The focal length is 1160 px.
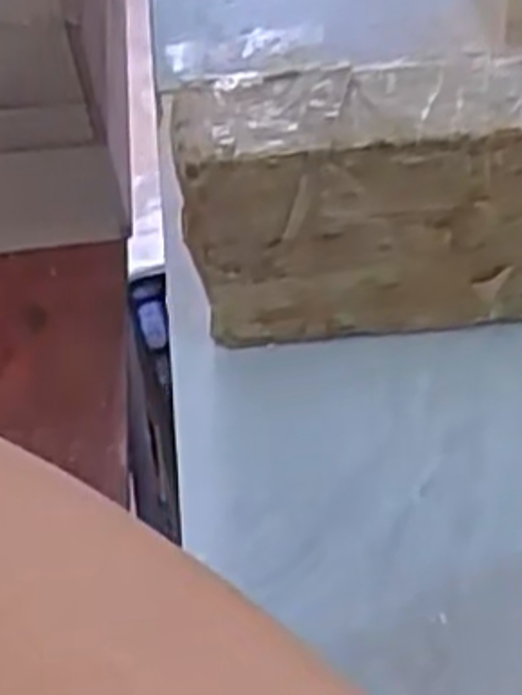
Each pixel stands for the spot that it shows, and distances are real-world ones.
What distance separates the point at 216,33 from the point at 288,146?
0.807ft

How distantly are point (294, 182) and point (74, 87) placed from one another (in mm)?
387

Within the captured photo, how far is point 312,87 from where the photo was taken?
0.409 metres

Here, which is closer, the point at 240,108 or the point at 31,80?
the point at 240,108

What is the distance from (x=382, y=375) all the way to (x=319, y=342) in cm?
3.1

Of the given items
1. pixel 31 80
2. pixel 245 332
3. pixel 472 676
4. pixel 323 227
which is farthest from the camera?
pixel 31 80

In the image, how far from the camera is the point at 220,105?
1.348 feet

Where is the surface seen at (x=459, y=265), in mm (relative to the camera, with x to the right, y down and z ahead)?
(74, -30, 435)

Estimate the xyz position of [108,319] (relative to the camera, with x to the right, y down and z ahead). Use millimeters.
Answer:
(-103, -18, 801)

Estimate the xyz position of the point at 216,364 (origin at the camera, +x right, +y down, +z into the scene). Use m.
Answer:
(-0.018, 0.007, 0.478)

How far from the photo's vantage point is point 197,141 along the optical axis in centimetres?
39.6

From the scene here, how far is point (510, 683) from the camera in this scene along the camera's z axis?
376 mm

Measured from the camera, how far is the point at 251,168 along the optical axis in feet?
1.312

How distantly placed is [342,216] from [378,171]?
2.3 cm

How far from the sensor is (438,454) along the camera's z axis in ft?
1.407

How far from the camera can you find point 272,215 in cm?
41.5

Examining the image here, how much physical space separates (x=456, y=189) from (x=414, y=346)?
0.269 ft

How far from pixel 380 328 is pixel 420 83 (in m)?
0.103

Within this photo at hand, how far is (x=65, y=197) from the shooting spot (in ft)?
2.681

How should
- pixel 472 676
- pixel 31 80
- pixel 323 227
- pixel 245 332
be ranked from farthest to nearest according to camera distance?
pixel 31 80 > pixel 245 332 > pixel 323 227 > pixel 472 676

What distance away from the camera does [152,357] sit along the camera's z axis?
1166 mm

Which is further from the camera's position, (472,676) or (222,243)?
(222,243)

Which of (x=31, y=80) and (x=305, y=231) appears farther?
(x=31, y=80)
